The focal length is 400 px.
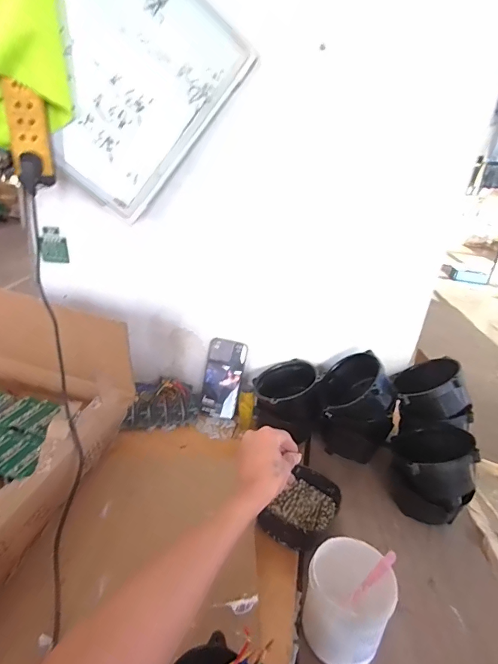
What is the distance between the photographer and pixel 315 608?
499mm

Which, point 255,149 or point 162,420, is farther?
point 162,420

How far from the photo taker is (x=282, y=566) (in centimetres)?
56.2

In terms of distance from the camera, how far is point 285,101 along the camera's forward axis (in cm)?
67.7

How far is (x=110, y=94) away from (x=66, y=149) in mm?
115

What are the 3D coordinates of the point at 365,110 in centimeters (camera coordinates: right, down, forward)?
(19.6, -37.3, 67.5)

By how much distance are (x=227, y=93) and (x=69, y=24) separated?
254mm

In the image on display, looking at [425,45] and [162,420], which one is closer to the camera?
[425,45]

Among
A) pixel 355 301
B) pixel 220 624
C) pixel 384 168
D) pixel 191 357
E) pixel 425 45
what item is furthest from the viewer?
pixel 191 357

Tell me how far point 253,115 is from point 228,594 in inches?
28.68

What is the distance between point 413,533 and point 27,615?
1.833 feet

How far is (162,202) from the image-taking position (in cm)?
75.5

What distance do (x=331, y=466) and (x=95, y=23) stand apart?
83.7 cm

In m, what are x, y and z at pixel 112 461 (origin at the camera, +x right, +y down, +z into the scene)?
(-0.230, 0.218, 0.673)

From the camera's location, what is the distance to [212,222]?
31.27 inches

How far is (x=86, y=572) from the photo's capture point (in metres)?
0.522

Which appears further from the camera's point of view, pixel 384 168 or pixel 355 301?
pixel 355 301

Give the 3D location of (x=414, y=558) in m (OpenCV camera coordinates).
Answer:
(0.252, 0.345, 0.609)

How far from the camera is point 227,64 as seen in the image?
634mm

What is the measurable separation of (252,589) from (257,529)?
3.57 inches

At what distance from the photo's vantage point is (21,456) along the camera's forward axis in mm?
585

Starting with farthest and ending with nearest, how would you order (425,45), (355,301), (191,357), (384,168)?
1. (191,357)
2. (355,301)
3. (384,168)
4. (425,45)

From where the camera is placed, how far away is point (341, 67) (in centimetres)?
64.3
